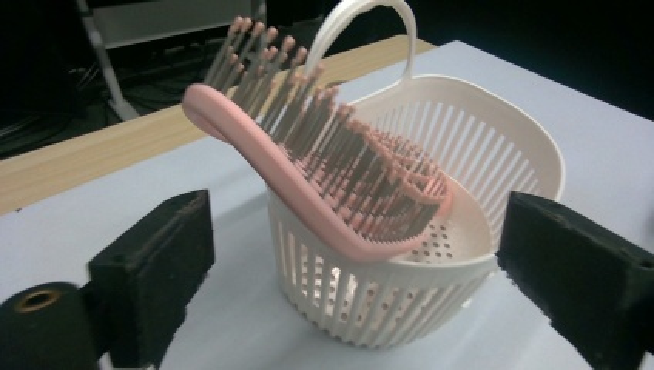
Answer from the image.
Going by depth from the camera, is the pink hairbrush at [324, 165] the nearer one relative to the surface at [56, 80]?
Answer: Yes
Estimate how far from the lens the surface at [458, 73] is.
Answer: Its depth is about 462 millimeters.
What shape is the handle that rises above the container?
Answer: It is a curved arch.
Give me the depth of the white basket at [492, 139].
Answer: That's 219 millimeters.
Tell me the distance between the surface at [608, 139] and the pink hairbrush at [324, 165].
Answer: Roughly 429 millimeters in a straight line.
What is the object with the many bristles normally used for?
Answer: It is used for brushing and detangling hair.
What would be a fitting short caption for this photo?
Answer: Pink hairbrush in a white basket
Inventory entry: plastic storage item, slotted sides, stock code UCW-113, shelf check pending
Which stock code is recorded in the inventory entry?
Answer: UCW-113
